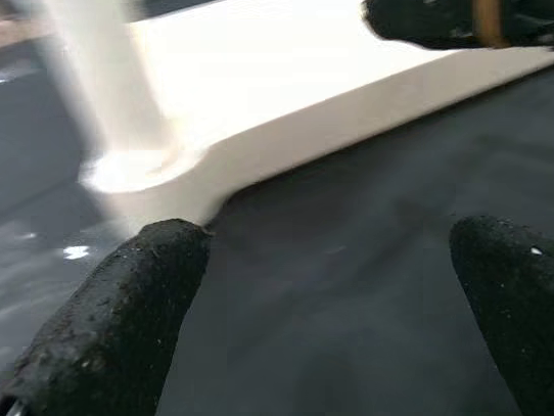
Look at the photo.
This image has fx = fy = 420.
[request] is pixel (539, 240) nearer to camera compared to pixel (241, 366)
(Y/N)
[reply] Y
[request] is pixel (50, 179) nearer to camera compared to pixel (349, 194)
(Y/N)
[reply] N
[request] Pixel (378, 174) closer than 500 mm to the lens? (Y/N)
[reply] Y
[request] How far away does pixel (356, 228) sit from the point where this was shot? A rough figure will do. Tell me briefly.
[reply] 217 mm.
